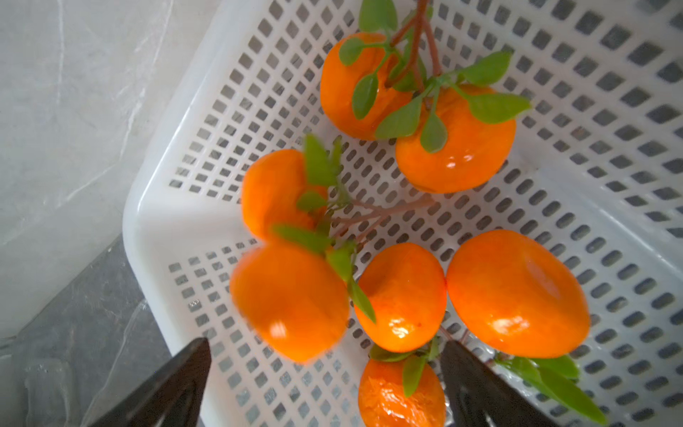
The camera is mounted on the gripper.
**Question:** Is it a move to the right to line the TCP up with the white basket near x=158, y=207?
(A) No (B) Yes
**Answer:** A

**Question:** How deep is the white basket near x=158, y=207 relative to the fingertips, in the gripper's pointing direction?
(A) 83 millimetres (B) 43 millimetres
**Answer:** A

